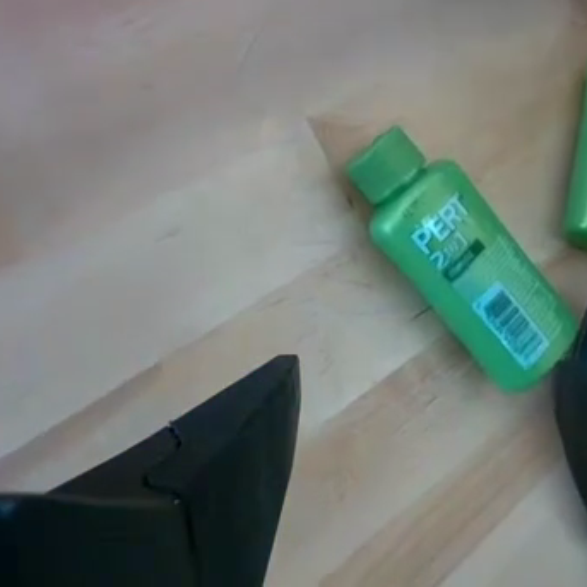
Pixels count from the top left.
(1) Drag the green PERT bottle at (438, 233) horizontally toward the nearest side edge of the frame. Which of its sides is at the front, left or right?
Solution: Right.
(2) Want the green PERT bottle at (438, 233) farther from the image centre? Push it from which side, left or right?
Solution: Left.
